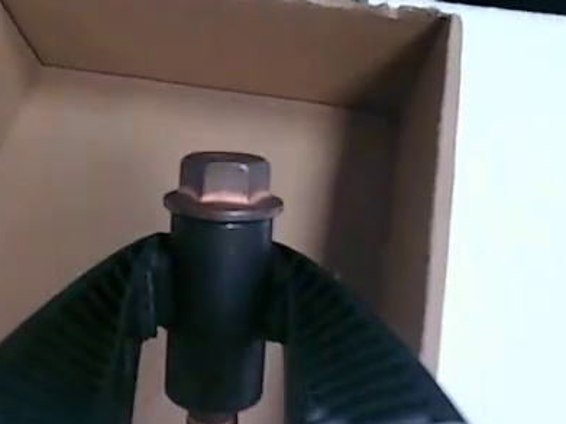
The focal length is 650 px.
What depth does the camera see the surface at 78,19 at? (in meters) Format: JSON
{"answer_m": 0.233}
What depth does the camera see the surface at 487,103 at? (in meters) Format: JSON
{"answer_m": 0.251}
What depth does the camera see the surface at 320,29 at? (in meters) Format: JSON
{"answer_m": 0.220}
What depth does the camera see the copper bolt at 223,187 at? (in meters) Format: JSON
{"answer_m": 0.122}
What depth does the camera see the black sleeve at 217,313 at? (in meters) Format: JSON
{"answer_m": 0.121}
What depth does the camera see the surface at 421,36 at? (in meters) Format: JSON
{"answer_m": 0.215}
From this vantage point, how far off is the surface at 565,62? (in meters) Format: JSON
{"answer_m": 0.258}
